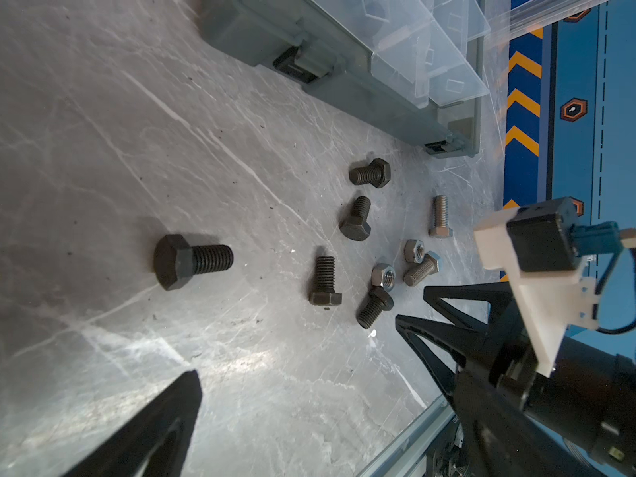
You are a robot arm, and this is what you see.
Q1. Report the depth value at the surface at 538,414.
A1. 16.4 centimetres

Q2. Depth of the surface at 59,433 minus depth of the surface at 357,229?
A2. -9.5 centimetres

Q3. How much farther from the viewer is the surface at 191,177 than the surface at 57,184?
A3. 3.3 centimetres

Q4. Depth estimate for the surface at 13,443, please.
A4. 10.8 centimetres

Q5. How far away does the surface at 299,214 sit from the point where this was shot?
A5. 19.3 centimetres

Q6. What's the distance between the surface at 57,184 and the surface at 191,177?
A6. 5.1 centimetres

